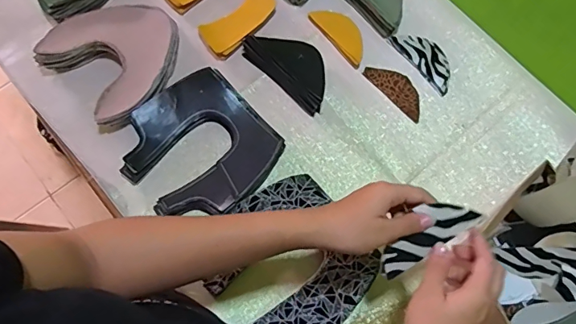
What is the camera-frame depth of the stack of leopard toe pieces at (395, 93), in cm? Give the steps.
Edges: (365, 67), (419, 117)
Real size across the line of sight ≈ 10.9 cm
Size in the image = √((419 − 365)² + (117 − 67)²) = 74 px
Focal length ≈ 460 px
Depth = focal length × real size / size in the image = 460 × 10.9 / 74 = 67.8 cm
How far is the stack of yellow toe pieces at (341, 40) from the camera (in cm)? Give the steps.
Edges: (309, 12), (359, 67)
Real size across the line of sight ≈ 11.1 cm
Size in the image = √((359 − 309)² + (67 − 12)²) = 74 px
Depth = focal length × real size / size in the image = 460 × 11.1 / 74 = 69.0 cm
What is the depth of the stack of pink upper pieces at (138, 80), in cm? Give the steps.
Edges: (94, 116), (179, 33)
Real size across the line of sight ≈ 16.9 cm
Size in the image = √((179 − 94)² + (116 − 33)²) = 119 px
Depth = focal length × real size / size in the image = 460 × 16.9 / 119 = 65.3 cm
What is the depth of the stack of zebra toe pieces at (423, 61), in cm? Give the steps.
Edges: (391, 36), (447, 93)
Real size across the line of sight ≈ 12.0 cm
Size in the image = √((447 − 391)² + (93 − 36)²) = 80 px
Depth = focal length × real size / size in the image = 460 × 12.0 / 80 = 69.0 cm
